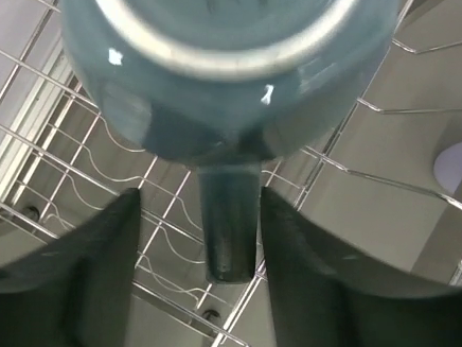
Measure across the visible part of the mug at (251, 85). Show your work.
True size ≈ 7.1 cm
Edge pixels: (84, 85), (367, 85)
Size in pixels = 367 - 84 = 283 px
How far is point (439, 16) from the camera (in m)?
0.508
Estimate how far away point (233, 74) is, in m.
0.092
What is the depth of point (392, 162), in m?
0.504
